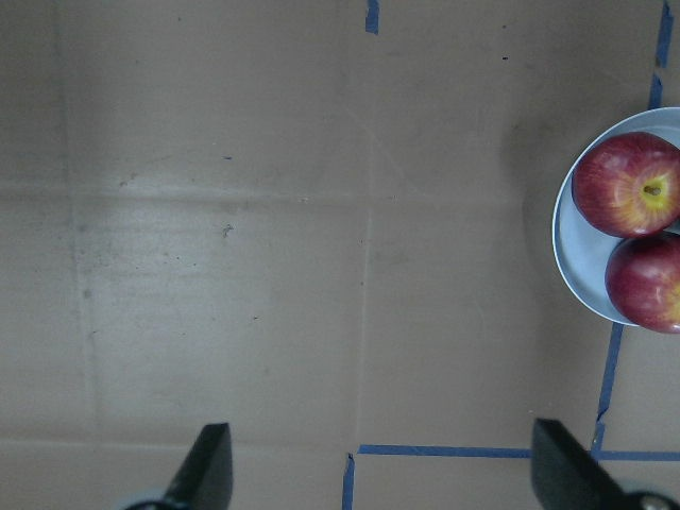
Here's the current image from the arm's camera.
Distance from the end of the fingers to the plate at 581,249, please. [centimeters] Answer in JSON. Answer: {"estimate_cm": 33.4}
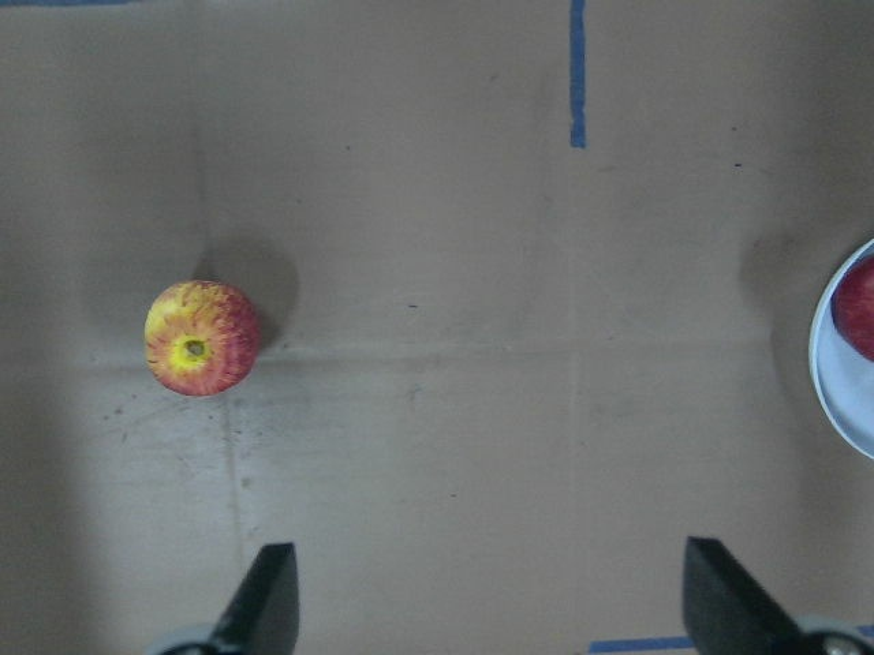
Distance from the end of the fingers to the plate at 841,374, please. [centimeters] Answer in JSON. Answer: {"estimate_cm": 39.6}
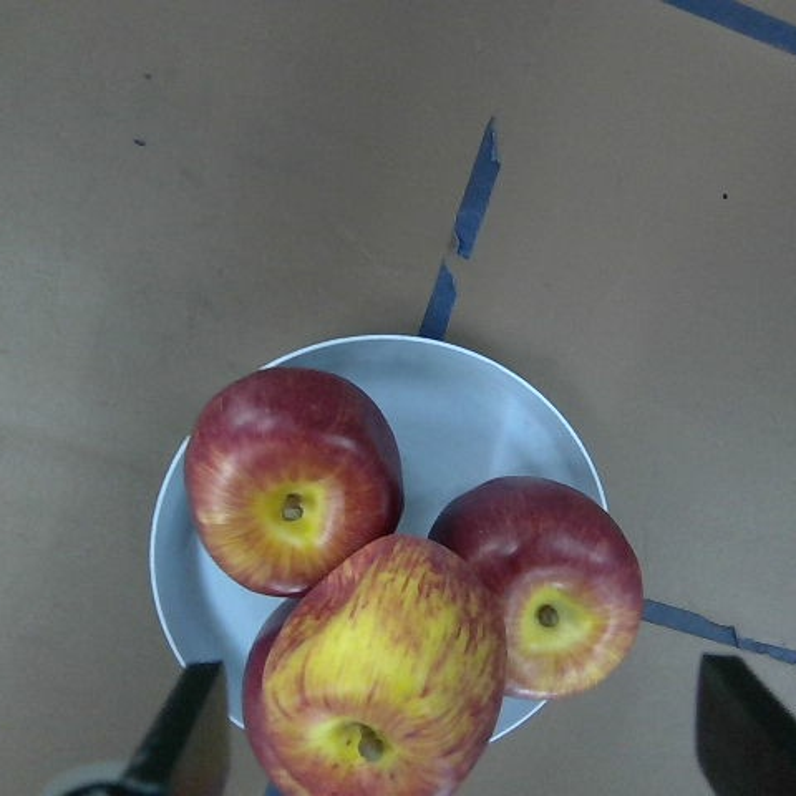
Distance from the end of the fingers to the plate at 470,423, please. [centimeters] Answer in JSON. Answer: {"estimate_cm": 16.1}
